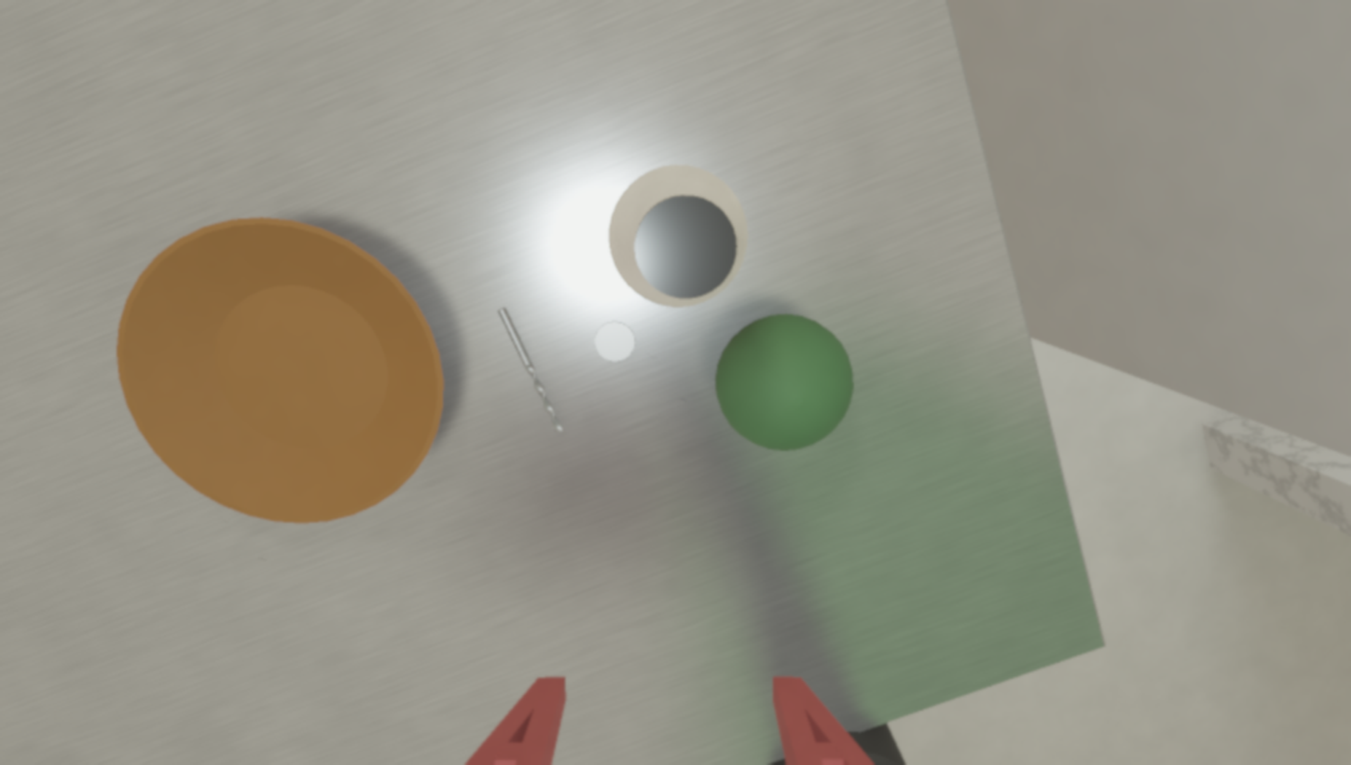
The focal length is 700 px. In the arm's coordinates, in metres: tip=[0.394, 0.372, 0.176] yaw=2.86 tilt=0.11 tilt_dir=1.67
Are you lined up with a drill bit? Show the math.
Drill bit: at (528, 365)
Spot straight below the gripper: (649, 345)
Gap right in the image ~ -0.063 m
Gap up in the image ~ -0.010 m
Image right, in the arm's axes = (cos(yaw), sin(yaw)) = (cos(2.86), sin(2.86)) = (-0.961, 0.278)
Image up, in the arm's axes = (-sin(yaw), cos(yaw)) = (-0.278, -0.961)
Move = gap right * image right + gap up * image up = -0.063 * (-0.961, 0.278) + (-0.010) * (-0.278, -0.961) = (0.063, -0.008) m
Target = tip + move = (0.394, 0.372) + (0.063, -0.008) = (0.457, 0.364) m
Distance to move = sqrt(0.063**2 + (-0.008)**2) = 0.064 m
Lined up (within 0.02 m)? 0.064 >= 0.02, so no
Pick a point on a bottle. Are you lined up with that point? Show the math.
Bottle: at (677, 236)
Spot straight below the gripper: (649, 345)
Gap right in the image ~ 0.007 m
Gap up in the image ~ 0.066 m
Image right, in the arm's axes = (cos(yaw), sin(yaw)) = (cos(2.86), sin(2.86)) = (-0.961, 0.278)
Image up, in the arm's axes = (-sin(yaw), cos(yaw)) = (-0.278, -0.961)
Move = gap right * image right + gap up * image up = 0.007 * (-0.961, 0.278) + 0.066 * (-0.278, -0.961) = (-0.025, -0.061) m
Target = tip + move = (0.394, 0.372) + (-0.025, -0.061) = (0.369, 0.311) m
Distance to move = sqrt((-0.025)**2 + (-0.061)**2) = 0.066 m
Lined up (within 0.02 m)? 0.066 >= 0.02, so no
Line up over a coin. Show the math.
Coin: at (614, 341)
Spot straight below the gripper: (649, 345)
Gap right in the image ~ -0.018 m
Gap up in the image ~ 0.002 m
Image right, in the arm's axes = (cos(yaw), sin(yaw)) = (cos(2.86), sin(2.86)) = (-0.961, 0.278)
Image up, in the arm's axes = (-sin(yaw), cos(yaw)) = (-0.278, -0.961)
Move = gap right * image right + gap up * image up = -0.018 * (-0.961, 0.278) + 0.002 * (-0.278, -0.961) = (0.017, -0.007) m
Target = tip + move = (0.394, 0.372) + (0.017, -0.007) = (0.411, 0.365) m
Distance to move = sqrt(0.017**2 + (-0.007)**2) = 0.018 m
Already lined up (within 0.02 m)? 0.018 < 0.02, so yes
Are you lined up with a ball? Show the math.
Ball: at (784, 381)
Spot straight below the gripper: (649, 345)
Gap right in the image ~ 0.059 m
Gap up in the image ~ -0.003 m
Image right, in the arm's axes = (cos(yaw), sin(yaw)) = (cos(2.86), sin(2.86)) = (-0.961, 0.278)
Image up, in the arm's axes = (-sin(yaw), cos(yaw)) = (-0.278, -0.961)
Move = gap right * image right + gap up * image up = 0.059 * (-0.961, 0.278) + (-0.003) * (-0.278, -0.961) = (-0.056, 0.019) m
Target = tip + move = (0.394, 0.372) + (-0.056, 0.019) = (0.338, 0.391) m
Distance to move = sqrt((-0.056)**2 + 0.019**2) = 0.059 m
Lined up (within 0.02 m)? 0.059 >= 0.02, so no
